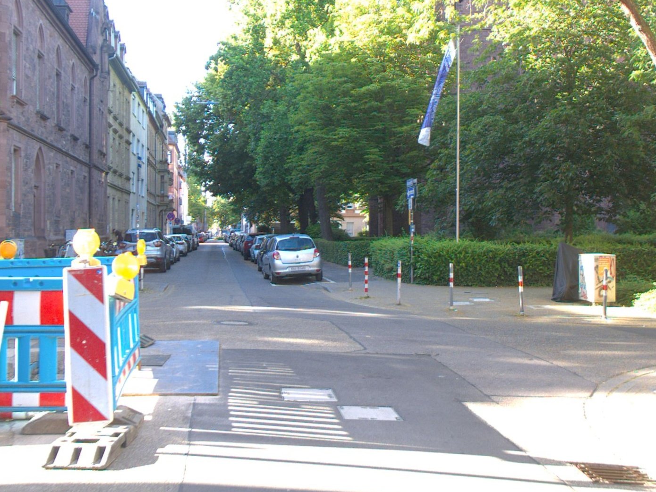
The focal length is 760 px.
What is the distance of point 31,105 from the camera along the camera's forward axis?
26.1 meters

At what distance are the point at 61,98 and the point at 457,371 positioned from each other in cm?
2703

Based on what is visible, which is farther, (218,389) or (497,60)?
(497,60)

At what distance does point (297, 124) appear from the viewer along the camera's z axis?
3821 centimetres

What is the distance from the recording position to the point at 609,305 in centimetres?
1735

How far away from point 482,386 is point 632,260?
15.8 metres

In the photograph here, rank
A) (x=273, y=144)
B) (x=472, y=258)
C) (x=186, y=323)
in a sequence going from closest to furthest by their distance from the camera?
(x=186, y=323)
(x=472, y=258)
(x=273, y=144)

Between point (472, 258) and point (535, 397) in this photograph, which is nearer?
point (535, 397)

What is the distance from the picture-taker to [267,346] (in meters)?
9.74

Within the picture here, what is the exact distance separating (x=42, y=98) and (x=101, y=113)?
1294 centimetres

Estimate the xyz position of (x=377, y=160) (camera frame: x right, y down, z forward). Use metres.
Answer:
(2.06, -3.37, 31.62)

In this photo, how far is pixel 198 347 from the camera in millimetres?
9426

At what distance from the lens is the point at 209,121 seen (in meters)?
60.4

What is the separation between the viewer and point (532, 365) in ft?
30.2

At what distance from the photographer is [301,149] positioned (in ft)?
125

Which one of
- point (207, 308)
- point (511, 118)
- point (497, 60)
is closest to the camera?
point (207, 308)

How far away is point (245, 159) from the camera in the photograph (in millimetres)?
52754

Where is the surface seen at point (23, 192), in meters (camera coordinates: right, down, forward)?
(-10.24, -1.72, 25.28)

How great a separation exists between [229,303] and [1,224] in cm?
1020

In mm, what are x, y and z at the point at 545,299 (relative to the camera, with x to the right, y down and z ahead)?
(5149, 1207, 18284)

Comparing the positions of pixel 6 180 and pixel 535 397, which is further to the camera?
pixel 6 180

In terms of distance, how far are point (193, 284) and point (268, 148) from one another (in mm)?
15811

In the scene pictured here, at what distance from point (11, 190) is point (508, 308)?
1588 cm
